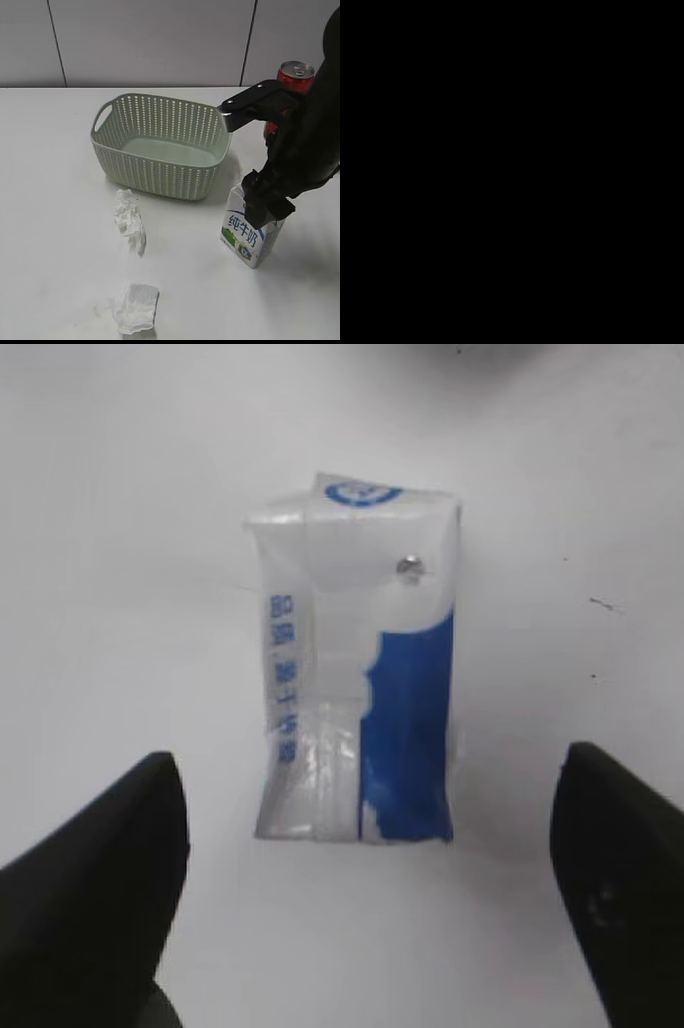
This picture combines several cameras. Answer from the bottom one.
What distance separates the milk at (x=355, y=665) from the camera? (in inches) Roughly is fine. From the viewpoint of this photo, the milk at (x=355, y=665) is 5 in away.
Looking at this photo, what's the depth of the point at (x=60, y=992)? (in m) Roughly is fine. The estimated depth of the point at (x=60, y=992) from the camera is 0.08 m.
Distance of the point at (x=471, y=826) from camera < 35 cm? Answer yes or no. Yes.
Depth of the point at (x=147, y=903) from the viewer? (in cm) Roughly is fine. Along the camera's viewing axis, the point at (x=147, y=903) is 11 cm out.
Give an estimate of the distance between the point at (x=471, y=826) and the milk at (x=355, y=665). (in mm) Going straight from the point at (x=471, y=826) to the milk at (x=355, y=665) covers 127 mm.
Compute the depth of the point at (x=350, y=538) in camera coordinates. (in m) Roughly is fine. The point at (x=350, y=538) sits 0.11 m from the camera.
